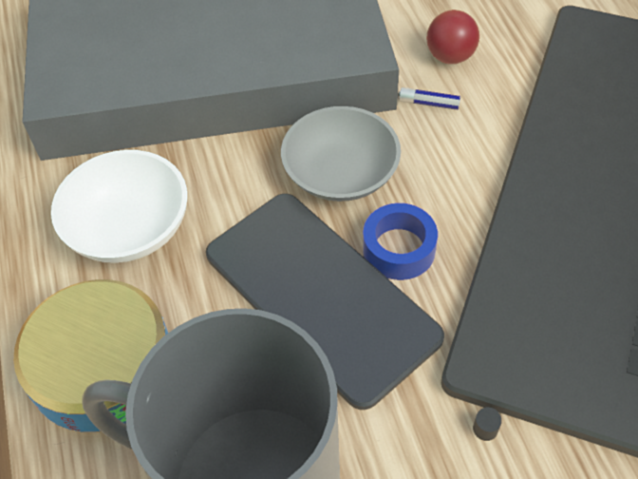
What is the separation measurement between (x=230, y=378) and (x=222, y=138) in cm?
21.9

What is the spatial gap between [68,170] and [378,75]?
0.227 m

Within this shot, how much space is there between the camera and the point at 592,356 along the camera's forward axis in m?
0.474

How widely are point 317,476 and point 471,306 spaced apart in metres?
0.179

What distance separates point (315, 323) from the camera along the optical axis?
0.496m

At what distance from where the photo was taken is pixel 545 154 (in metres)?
0.561

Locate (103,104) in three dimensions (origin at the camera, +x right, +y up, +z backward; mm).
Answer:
(-146, 92, -560)

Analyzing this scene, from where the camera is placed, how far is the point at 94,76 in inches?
22.67

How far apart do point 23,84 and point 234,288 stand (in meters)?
0.256

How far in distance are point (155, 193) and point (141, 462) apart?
0.253 m

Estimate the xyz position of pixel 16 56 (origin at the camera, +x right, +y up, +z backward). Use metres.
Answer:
(-0.238, 0.144, -0.651)

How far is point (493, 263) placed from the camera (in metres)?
0.512

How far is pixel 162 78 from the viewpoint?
0.573 metres

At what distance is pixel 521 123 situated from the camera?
59.4cm

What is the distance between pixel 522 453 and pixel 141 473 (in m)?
0.211

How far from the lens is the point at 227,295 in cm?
52.0

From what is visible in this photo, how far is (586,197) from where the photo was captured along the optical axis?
539 mm

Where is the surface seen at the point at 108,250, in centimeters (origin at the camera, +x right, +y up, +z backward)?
(-13.6, -0.7, -53.6)
